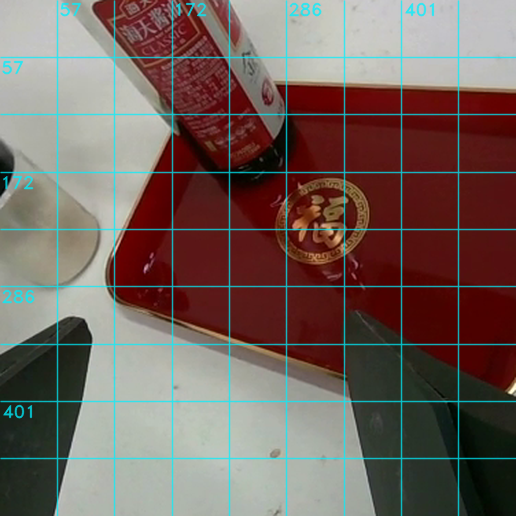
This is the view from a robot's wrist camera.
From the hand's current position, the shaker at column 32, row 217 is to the left.
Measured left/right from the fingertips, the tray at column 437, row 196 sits eleven centimetres to the right.
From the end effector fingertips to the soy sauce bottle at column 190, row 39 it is fifteen centimetres.
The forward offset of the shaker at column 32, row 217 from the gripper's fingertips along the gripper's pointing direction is fifteen centimetres.
